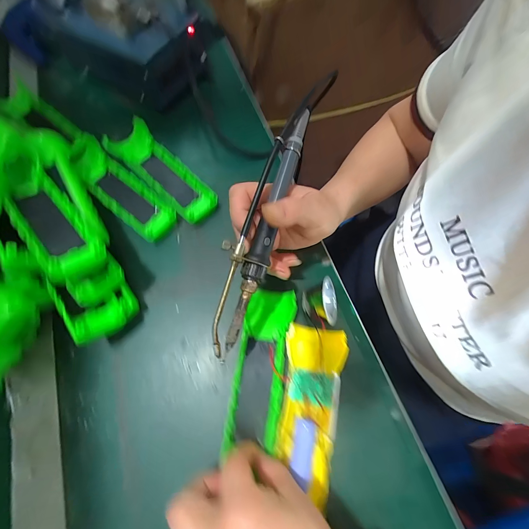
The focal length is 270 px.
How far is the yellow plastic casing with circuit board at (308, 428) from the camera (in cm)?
23.5
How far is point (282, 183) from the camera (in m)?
0.204
